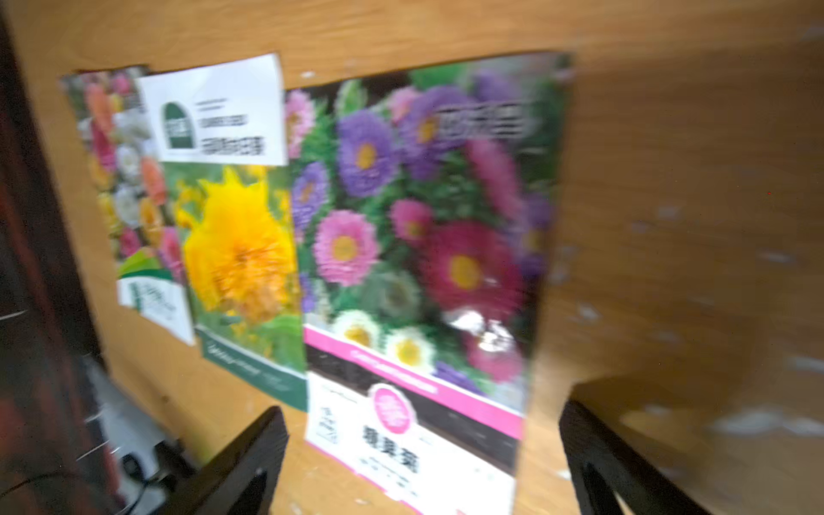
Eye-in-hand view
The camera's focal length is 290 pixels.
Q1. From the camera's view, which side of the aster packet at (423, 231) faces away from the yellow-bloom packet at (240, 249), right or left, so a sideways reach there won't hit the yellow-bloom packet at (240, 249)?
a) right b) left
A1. a

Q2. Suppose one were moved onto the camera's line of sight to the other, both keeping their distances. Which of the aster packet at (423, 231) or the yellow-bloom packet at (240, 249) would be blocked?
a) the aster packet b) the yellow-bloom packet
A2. b

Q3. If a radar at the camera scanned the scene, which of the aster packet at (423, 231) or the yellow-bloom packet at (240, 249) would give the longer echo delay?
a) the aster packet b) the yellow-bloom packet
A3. b

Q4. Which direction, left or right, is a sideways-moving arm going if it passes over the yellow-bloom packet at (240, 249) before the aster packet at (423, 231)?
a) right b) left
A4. a

